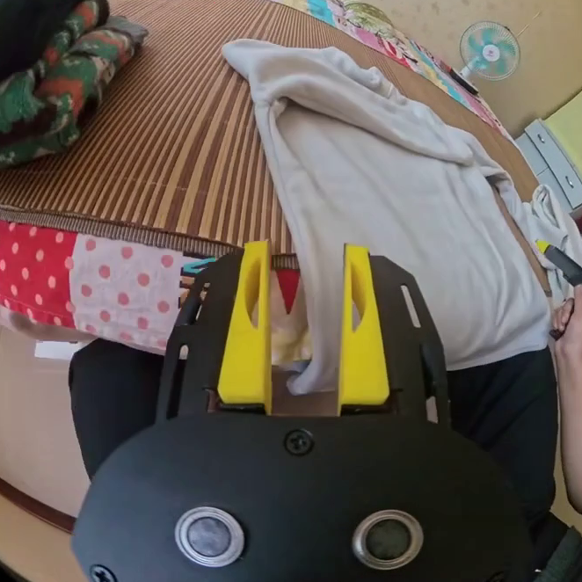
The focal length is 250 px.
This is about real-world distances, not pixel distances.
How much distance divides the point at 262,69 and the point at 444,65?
1636mm

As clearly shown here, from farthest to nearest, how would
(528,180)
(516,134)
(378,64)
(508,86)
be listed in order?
1. (516,134)
2. (508,86)
3. (528,180)
4. (378,64)

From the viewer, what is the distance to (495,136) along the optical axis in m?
0.680

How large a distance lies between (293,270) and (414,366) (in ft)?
0.437

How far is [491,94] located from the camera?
3.444ft

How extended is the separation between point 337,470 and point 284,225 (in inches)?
7.09

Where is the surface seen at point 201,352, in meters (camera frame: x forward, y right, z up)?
(0.077, -0.029, -0.020)

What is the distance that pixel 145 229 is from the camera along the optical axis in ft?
0.501

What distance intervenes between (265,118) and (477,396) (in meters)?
0.545

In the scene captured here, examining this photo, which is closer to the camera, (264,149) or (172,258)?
(172,258)

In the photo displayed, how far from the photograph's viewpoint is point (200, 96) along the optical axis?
0.685 feet

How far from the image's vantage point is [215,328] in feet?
0.274

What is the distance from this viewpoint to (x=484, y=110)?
32.40 inches

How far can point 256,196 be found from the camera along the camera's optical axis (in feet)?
0.638

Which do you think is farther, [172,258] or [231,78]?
[231,78]

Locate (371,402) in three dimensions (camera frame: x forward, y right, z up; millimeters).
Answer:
(65, 22, -32)

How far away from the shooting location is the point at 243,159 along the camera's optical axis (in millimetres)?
201

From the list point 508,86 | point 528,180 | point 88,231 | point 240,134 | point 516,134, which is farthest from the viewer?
point 516,134

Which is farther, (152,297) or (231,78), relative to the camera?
(231,78)

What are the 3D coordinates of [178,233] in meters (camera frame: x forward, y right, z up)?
(0.161, -0.079, 0.038)

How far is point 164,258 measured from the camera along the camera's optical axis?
0.514 feet

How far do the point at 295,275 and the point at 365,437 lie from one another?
0.149 meters
